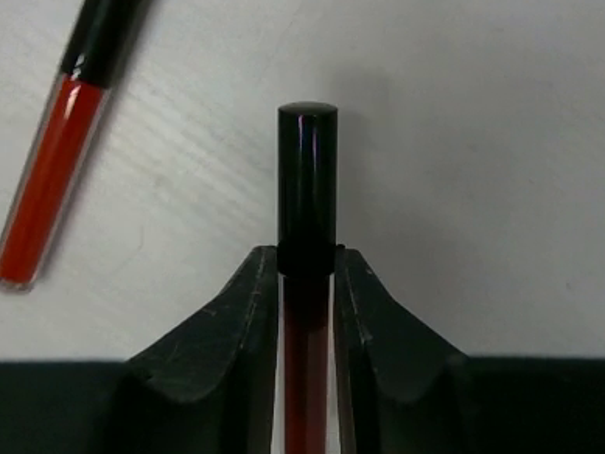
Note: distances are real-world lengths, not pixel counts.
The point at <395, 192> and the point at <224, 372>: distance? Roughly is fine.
4 in.
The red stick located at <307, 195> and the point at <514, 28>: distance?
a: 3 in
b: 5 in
a
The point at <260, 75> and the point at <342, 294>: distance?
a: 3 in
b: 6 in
a
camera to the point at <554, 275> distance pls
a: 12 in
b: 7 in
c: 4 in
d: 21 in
b
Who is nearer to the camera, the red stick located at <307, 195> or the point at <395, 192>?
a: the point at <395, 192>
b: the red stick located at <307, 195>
b
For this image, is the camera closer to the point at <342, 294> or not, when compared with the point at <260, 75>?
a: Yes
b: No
a
